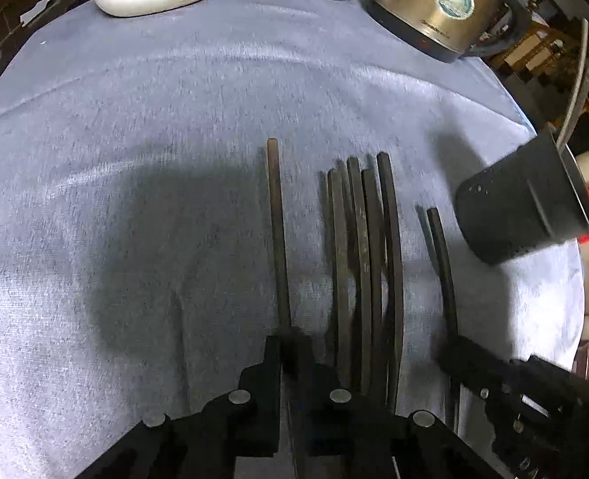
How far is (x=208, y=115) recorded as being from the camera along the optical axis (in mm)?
151

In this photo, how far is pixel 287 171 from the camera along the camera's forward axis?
0.150 metres

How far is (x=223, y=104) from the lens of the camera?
0.156 metres

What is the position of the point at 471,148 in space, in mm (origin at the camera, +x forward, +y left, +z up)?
(216, -173, 96)

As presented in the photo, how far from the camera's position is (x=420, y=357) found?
0.448 ft

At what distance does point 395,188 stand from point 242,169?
0.316 feet

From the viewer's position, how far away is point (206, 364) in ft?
0.358

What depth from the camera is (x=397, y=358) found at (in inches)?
5.03

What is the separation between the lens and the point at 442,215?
0.173m

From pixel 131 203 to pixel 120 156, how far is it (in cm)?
3.5

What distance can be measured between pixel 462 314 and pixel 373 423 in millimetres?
131

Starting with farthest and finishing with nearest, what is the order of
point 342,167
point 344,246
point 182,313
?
point 342,167 > point 344,246 > point 182,313

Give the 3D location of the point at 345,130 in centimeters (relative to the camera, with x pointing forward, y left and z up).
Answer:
(17.2, -3.5, 7.4)

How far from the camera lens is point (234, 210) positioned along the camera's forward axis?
135 millimetres

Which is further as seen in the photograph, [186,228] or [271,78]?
[271,78]

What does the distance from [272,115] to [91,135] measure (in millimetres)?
118

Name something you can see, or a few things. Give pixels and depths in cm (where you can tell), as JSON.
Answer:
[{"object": "brass-coloured kettle", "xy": [438, 5]}, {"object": "single dark chopstick", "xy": [277, 235], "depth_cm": 13.7}]

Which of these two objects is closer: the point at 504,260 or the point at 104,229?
the point at 104,229
